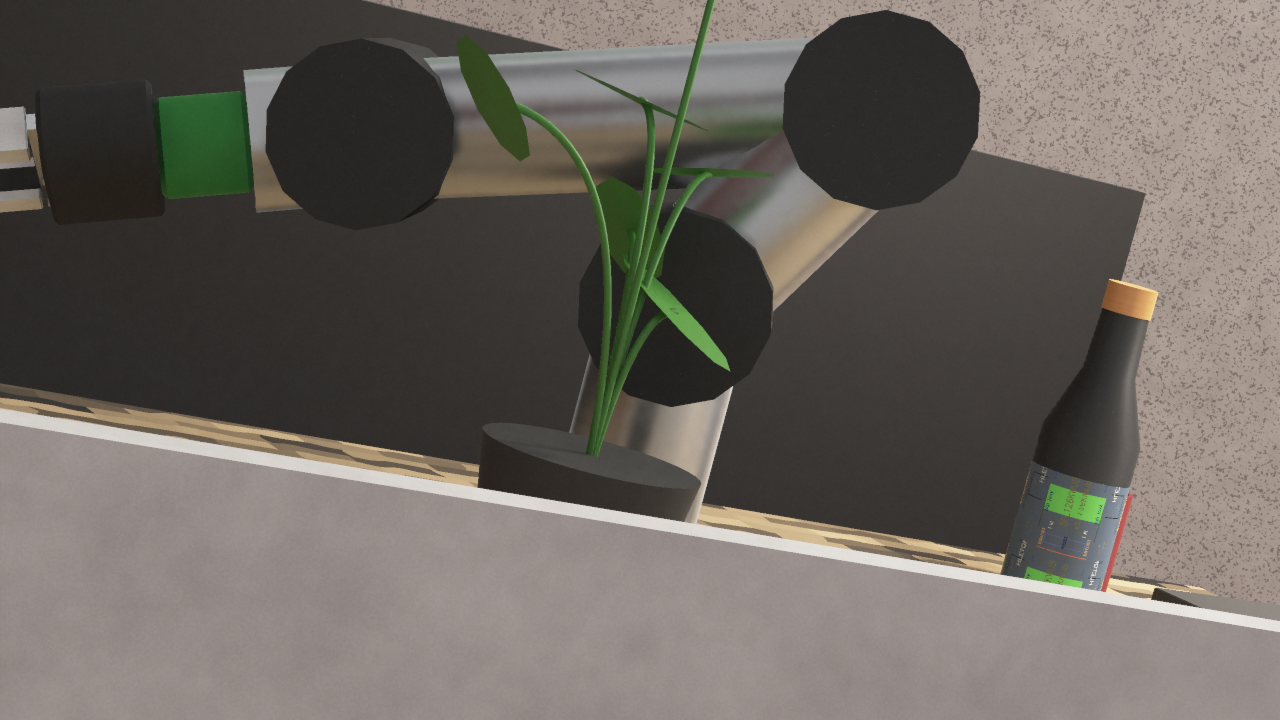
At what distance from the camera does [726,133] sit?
5.472ft

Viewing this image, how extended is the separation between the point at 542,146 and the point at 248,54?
48.2 cm

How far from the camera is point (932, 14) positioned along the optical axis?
548.7cm

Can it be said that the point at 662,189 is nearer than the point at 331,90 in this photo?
Yes

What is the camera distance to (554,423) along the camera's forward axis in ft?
7.497

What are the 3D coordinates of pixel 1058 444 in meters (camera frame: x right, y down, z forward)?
(0.247, 0.050, 1.825)

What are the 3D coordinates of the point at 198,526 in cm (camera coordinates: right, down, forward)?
(-12.8, 4.8, 89.8)

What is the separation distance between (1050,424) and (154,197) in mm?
541

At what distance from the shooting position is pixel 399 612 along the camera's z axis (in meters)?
0.933

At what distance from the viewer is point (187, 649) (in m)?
0.905

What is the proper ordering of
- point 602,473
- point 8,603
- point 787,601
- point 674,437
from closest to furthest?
point 8,603 → point 787,601 → point 602,473 → point 674,437

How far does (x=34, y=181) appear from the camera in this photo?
175.8 centimetres

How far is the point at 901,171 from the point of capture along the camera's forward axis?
5.352 ft

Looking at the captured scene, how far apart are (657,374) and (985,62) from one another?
3.919 m

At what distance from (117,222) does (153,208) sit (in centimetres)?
35.6

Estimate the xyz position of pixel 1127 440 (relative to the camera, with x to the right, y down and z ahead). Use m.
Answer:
(0.287, 0.047, 1.823)

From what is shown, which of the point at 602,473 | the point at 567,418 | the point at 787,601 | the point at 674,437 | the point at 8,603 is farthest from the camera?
the point at 567,418

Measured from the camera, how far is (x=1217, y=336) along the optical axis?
5.492 metres

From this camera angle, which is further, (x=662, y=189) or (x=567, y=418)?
(x=567, y=418)

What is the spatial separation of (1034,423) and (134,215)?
3.105ft

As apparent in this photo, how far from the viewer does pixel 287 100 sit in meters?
1.701

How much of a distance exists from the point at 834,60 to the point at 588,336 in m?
0.196

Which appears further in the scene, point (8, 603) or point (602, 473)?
point (602, 473)
